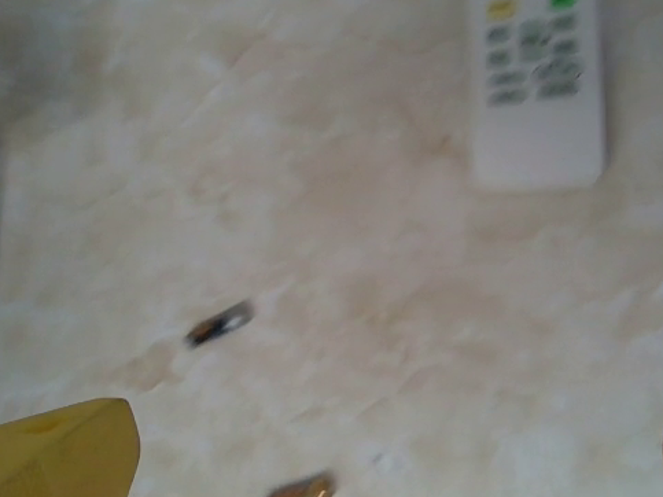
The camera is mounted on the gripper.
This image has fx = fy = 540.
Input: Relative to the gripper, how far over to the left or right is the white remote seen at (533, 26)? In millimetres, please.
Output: right by 56
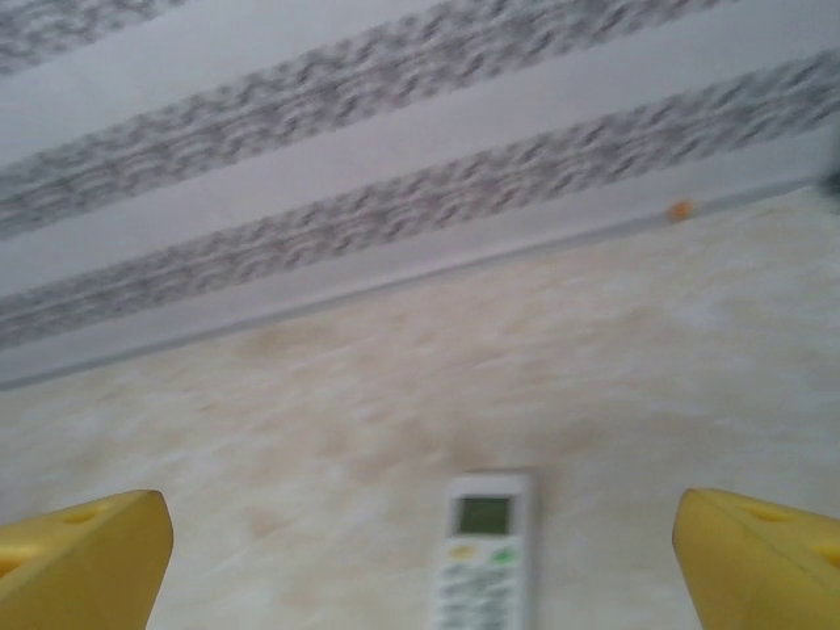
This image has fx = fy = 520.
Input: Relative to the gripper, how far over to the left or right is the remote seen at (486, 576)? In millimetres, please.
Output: right by 37
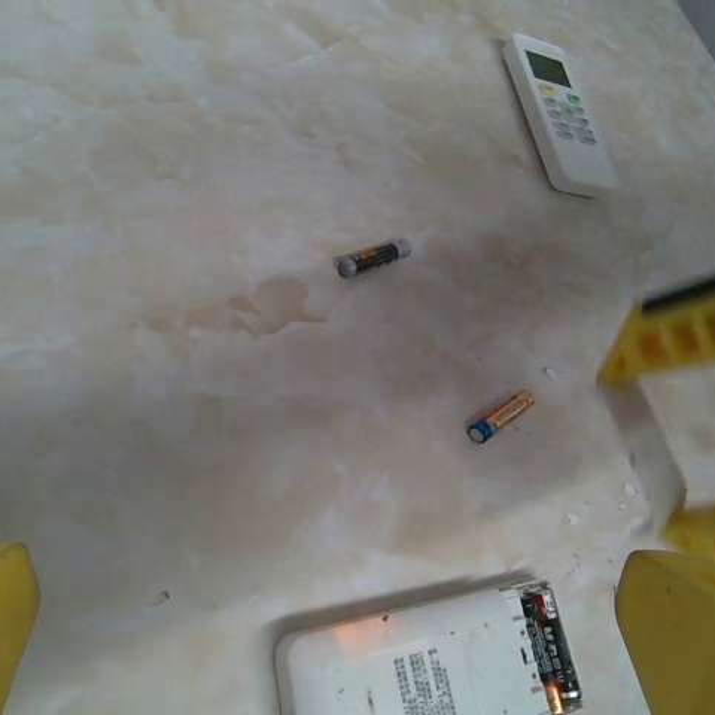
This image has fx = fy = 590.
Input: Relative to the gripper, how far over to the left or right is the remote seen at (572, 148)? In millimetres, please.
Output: right by 164
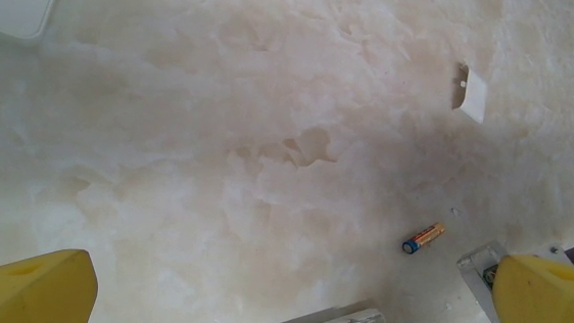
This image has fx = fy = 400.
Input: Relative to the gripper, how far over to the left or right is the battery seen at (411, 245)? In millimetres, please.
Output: right by 89
